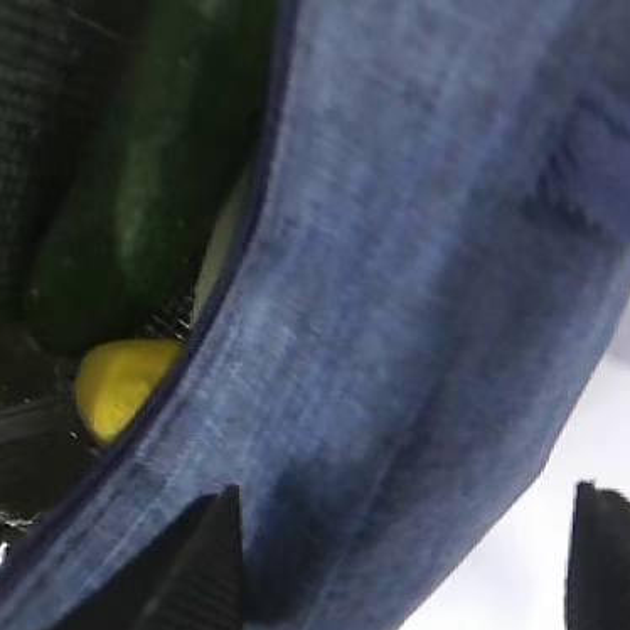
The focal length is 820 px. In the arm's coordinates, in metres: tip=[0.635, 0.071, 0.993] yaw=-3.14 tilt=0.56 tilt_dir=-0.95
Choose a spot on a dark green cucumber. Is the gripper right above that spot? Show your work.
Dark green cucumber: pixel (122, 251)
Where the gripper would land: (559, 457)
Offset right in the picture ~ -0.089 m
Offset up in the picture ~ 0.057 m
Picture right, in the arm's axes = (cos(yaw), sin(yaw)) = (cos(-3.14), sin(-3.14)) = (-1.000, -0.002)
Picture up, in the arm's axes = (-sin(yaw), cos(yaw)) = (0.002, -1.000)
Move = offset right * picture right + offset up * picture up = -0.089 * (-1.000, -0.002) + 0.057 * (0.002, -1.000) = (0.089, -0.057) m
Goal = tip + move = (0.635, 0.071) + (0.089, -0.057) = (0.724, 0.014) m
Length of the move = sqrt(0.089**2 + (-0.057)**2) = 0.106 m
Lined up (within 0.02 m)? 0.106 >= 0.02, so no
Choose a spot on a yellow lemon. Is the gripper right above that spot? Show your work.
Yellow lemon: pixel (122, 371)
Where the gripper would land: (559, 457)
Offset right in the picture ~ -0.097 m
Offset up in the picture ~ 0.028 m
Picture right, in the arm's axes = (cos(yaw), sin(yaw)) = (cos(-3.14), sin(-3.14)) = (-1.000, -0.002)
Picture up, in the arm's axes = (-sin(yaw), cos(yaw)) = (0.002, -1.000)
Move = offset right * picture right + offset up * picture up = -0.097 * (-1.000, -0.002) + 0.028 * (0.002, -1.000) = (0.097, -0.028) m
Goal = tip + move = (0.635, 0.071) + (0.097, -0.028) = (0.732, 0.043) m
Length of the move = sqrt(0.097**2 + (-0.028)**2) = 0.101 m
Lined up (within 0.02 m)? 0.101 >= 0.02, so no
